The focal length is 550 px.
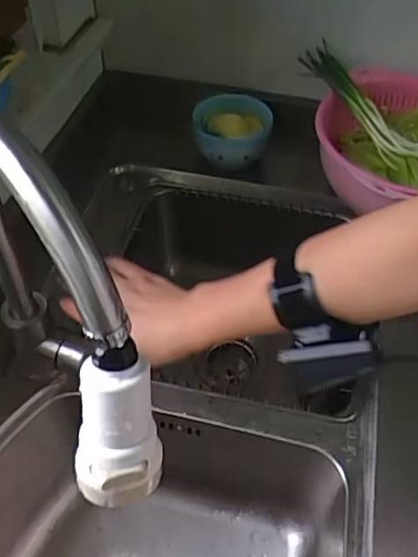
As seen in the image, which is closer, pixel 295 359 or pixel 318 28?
pixel 295 359

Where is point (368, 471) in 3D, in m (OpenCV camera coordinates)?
(0.153, 0.184, 0.539)

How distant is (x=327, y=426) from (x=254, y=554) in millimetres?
206

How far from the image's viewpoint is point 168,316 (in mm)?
465

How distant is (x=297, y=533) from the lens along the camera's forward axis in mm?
647

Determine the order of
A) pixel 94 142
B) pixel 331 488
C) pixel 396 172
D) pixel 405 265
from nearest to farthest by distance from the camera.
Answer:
pixel 405 265 → pixel 331 488 → pixel 396 172 → pixel 94 142

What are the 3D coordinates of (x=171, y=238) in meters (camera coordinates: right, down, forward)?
(-0.058, -0.062, 0.851)

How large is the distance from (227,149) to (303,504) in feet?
1.497

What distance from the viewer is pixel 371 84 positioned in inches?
29.28

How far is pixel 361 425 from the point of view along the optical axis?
0.564m

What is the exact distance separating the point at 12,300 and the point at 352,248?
1.034ft

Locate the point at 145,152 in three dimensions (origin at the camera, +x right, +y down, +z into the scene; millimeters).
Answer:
(-97, -193, 836)

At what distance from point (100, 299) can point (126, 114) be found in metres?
0.555

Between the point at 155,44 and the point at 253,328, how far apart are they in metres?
0.731

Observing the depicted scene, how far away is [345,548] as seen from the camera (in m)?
0.508

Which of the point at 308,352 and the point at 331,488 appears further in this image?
the point at 331,488

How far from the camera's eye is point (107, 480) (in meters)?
0.331

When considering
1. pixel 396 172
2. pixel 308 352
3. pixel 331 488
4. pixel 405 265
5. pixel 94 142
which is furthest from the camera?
pixel 94 142

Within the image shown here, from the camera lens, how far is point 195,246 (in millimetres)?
852

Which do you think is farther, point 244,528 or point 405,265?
point 244,528

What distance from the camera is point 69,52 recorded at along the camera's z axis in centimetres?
75.3

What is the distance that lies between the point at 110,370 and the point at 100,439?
0.046 meters

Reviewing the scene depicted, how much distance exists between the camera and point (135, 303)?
1.584 ft
